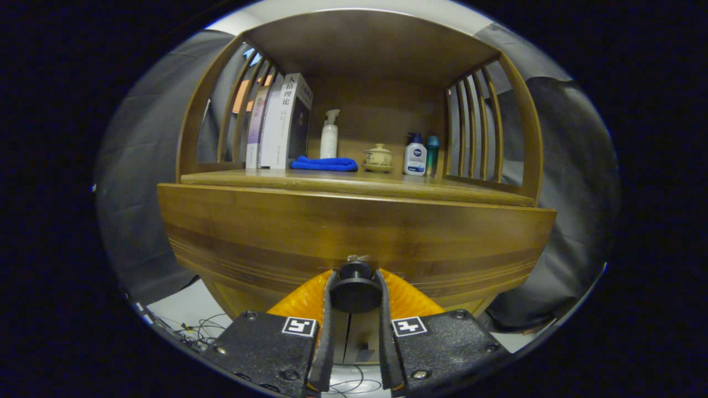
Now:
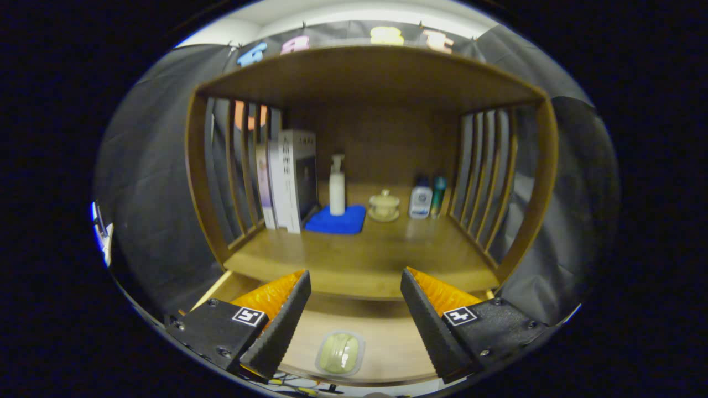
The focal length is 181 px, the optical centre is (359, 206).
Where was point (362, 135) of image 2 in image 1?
[357, 98]
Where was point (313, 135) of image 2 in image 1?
[312, 93]
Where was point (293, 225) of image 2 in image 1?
[279, 159]
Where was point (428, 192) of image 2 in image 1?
[423, 148]
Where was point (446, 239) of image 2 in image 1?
[451, 184]
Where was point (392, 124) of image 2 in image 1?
[386, 92]
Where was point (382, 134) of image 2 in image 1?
[376, 99]
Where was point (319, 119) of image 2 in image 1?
[319, 84]
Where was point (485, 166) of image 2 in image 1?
[475, 114]
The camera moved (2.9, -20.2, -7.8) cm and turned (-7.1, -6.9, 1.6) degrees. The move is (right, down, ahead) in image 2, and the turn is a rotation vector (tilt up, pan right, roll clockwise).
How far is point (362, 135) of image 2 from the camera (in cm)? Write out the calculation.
Same point in image 1: (357, 98)
Lens distortion: too large to triangulate
Estimated depth ≈ 49.6 cm
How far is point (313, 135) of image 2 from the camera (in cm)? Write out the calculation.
Same point in image 1: (312, 93)
Lens distortion: too large to triangulate
Estimated depth ≈ 47.5 cm
